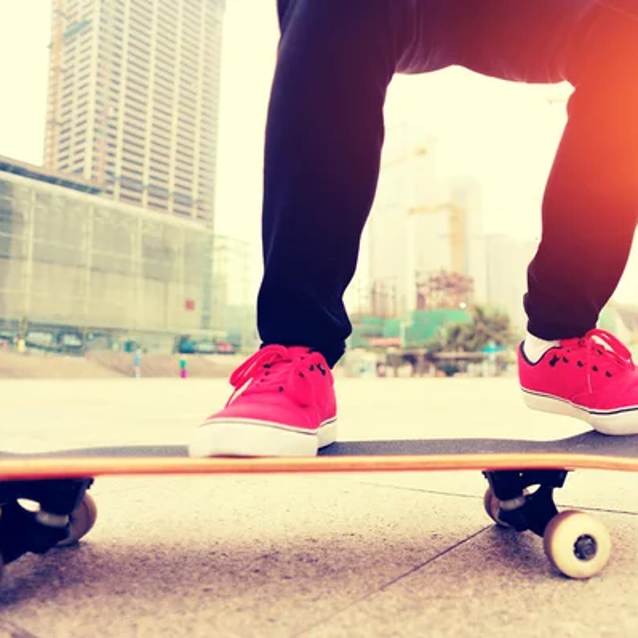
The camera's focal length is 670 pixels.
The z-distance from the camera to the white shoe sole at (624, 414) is 82.6 cm.
